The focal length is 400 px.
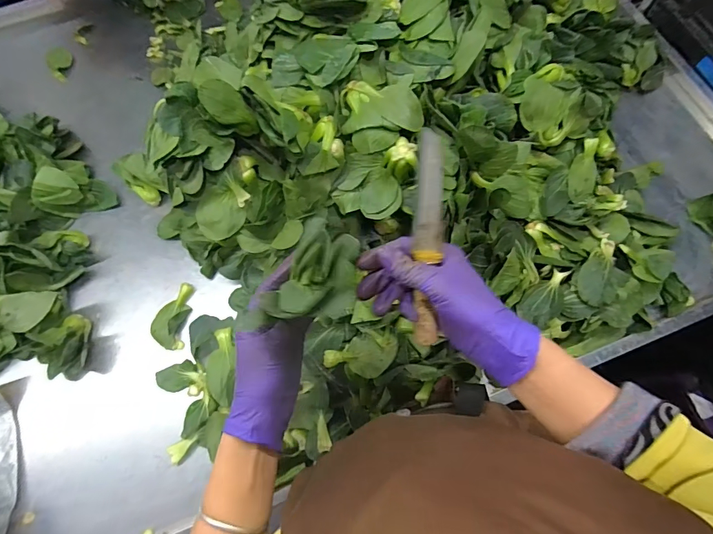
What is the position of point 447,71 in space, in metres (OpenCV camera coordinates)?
(0.120, -0.259, 0.531)

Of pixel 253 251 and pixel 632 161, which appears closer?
pixel 253 251

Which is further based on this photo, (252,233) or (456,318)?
(252,233)

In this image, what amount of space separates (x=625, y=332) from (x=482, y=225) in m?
0.245

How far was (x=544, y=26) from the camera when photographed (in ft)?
2.202

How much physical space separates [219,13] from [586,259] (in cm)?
84.8

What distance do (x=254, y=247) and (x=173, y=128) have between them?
19.2cm

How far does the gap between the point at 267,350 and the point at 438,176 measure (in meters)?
0.216

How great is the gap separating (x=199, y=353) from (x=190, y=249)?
168 millimetres

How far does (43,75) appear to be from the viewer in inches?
31.59

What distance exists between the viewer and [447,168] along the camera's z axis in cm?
54.5

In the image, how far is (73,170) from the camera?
0.676 meters

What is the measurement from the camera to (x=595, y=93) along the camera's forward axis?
1.873ft

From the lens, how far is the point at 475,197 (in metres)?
0.561

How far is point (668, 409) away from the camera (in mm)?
308

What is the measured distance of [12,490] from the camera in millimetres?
541

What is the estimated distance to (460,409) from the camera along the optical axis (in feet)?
1.546

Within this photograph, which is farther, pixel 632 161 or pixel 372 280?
pixel 632 161

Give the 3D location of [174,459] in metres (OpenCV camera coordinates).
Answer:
(-0.248, 0.263, 0.546)

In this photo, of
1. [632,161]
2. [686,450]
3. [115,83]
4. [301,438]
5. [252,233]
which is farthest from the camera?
[115,83]

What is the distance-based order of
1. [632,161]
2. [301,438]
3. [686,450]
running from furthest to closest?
[632,161] > [301,438] > [686,450]

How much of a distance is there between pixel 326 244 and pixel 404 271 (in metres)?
0.078

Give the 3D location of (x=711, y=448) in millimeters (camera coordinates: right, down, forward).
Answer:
(259, 132, 292)
